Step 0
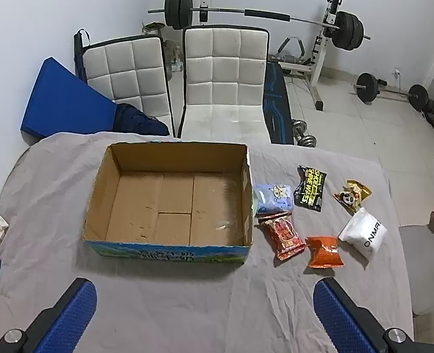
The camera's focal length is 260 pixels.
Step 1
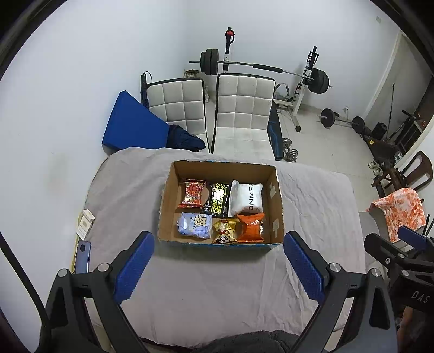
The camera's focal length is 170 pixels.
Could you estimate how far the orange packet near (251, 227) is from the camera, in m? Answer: 0.470m
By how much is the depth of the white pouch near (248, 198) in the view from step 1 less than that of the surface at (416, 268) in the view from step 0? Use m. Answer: 0.339m
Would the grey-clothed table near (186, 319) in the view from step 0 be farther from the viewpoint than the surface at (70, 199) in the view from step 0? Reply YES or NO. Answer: NO
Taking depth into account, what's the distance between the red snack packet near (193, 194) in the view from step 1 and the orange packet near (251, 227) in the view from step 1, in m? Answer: 0.215m
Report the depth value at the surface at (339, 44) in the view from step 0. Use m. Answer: 1.768m
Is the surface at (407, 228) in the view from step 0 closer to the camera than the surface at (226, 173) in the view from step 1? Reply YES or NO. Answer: NO
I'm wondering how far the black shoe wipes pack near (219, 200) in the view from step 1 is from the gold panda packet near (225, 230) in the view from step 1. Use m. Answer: 0.121m
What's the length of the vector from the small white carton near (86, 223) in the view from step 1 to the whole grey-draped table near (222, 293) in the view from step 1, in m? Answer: 0.535m
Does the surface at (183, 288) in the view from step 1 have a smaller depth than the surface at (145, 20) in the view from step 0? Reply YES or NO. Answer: YES
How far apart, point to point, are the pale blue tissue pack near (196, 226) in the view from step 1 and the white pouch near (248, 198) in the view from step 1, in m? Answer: 0.178m
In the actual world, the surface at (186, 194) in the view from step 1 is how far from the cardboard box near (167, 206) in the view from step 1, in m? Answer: 0.083m
